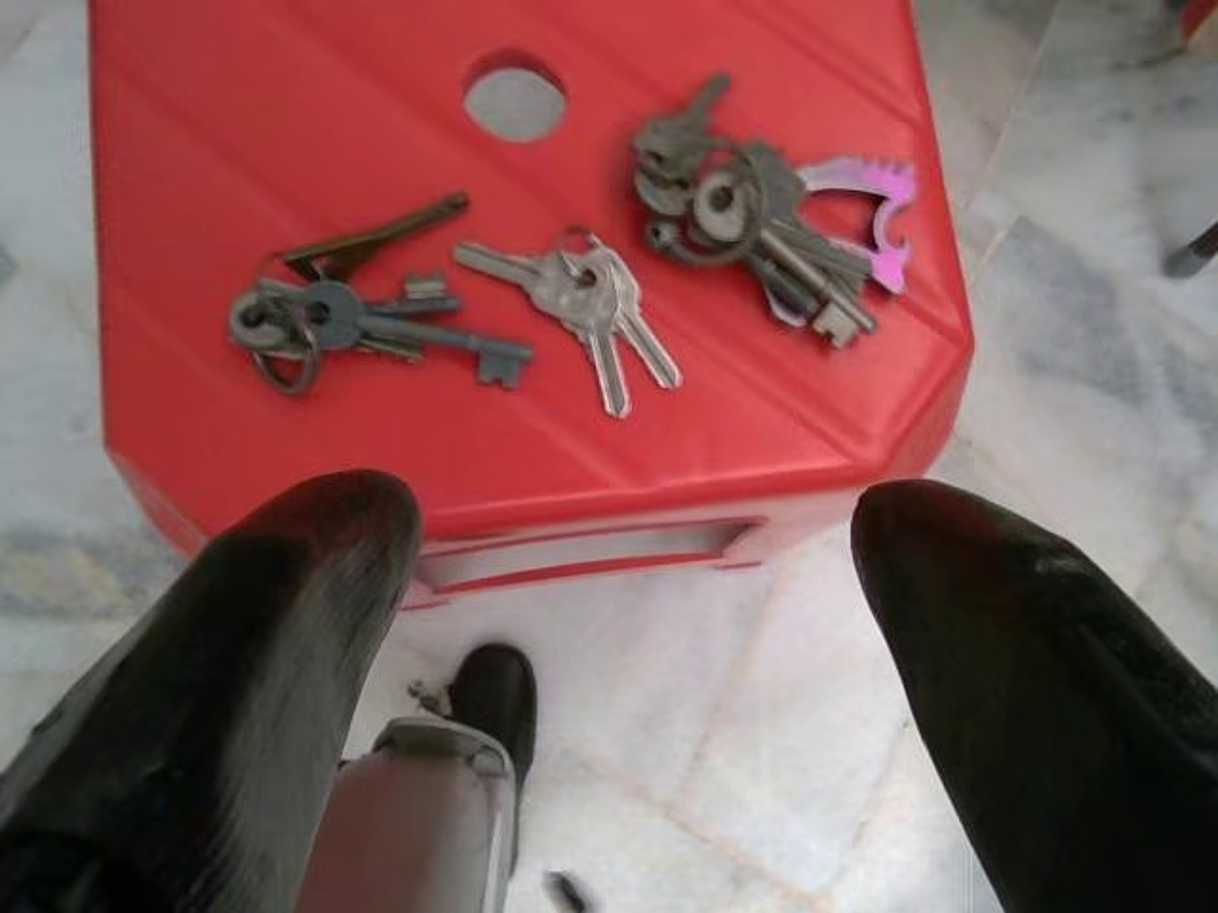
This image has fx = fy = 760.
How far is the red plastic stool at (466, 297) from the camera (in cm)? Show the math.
Real size ≈ 27.1 cm
Edge pixels: (99, 297), (967, 297)
Size in the image = 967 - 99 = 868 px
Depth = focal length · real size / size in the image = 760 · 27.1 / 868 = 23.7 cm
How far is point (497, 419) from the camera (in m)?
0.229
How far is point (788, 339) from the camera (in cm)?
23.1
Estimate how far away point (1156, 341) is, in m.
0.686
